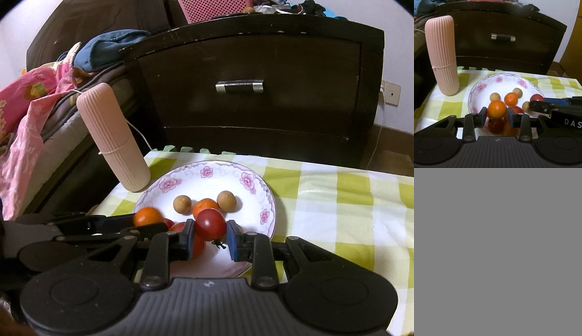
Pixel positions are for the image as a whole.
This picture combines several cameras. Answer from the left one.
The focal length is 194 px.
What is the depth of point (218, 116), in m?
0.406
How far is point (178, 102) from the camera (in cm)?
41.3
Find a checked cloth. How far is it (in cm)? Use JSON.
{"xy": [336, 201], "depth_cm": 21.3}
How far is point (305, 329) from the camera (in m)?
0.034
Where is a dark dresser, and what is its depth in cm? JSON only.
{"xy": [259, 85], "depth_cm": 30.6}
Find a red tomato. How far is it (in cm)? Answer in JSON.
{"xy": [210, 224], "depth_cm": 14.1}
